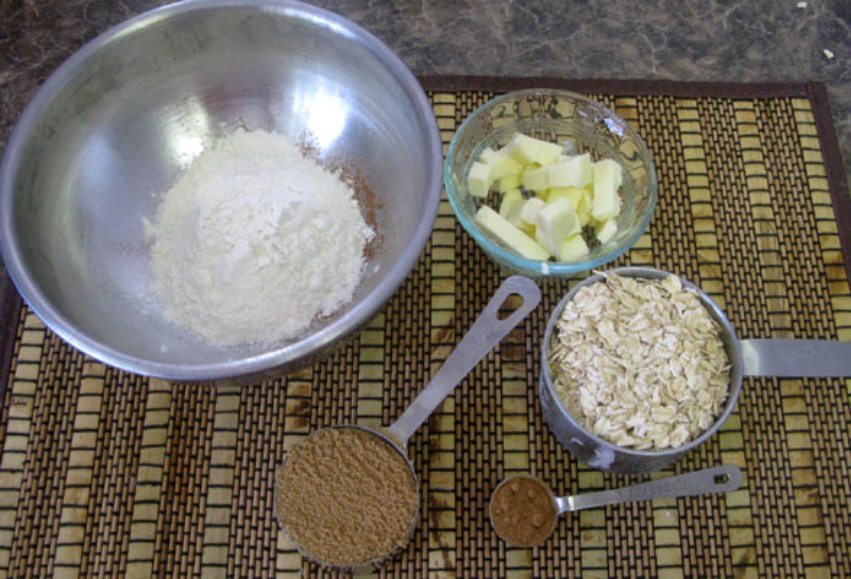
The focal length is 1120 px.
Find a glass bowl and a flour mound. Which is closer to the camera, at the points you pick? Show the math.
Glass bowl: pixel (573, 139), depth: about 57.1 cm
Flour mound: pixel (255, 243), depth: about 50.2 cm
Depths: 50.2 < 57.1
Closer: flour mound
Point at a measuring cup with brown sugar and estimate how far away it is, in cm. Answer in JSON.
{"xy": [374, 465], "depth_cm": 48.8}
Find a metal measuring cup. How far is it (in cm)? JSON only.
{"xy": [443, 387], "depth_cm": 49.7}
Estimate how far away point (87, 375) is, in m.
0.522
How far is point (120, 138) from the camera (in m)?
0.533
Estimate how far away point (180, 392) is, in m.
0.521
